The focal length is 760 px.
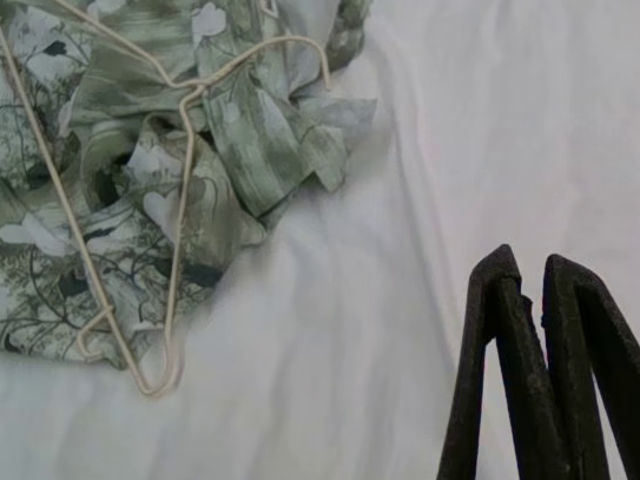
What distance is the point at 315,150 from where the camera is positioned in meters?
0.575

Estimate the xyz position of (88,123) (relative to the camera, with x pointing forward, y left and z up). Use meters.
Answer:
(0.601, 0.162, 0.083)

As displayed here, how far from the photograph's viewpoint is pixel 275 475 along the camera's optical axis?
49.3 centimetres

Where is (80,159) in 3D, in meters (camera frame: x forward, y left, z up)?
(0.605, 0.169, 0.057)

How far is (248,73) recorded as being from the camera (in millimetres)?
611

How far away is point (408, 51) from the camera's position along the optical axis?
2.159 ft

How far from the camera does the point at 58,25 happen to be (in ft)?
2.113

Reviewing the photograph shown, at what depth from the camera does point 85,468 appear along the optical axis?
52.1 centimetres

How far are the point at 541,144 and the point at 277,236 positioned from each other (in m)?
0.216

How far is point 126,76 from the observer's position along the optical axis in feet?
2.025

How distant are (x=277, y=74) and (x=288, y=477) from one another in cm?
30.9

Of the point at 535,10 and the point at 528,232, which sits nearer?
the point at 528,232

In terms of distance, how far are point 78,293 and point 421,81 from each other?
0.309m

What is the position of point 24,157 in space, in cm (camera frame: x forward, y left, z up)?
(62.5, 21.4, 5.9)

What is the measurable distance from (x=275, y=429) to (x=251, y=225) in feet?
0.506

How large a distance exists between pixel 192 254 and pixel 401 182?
0.531 feet

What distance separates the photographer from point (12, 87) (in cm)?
64.5

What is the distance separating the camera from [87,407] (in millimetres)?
543

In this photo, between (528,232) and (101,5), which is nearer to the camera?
(528,232)

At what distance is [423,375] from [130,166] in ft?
0.847
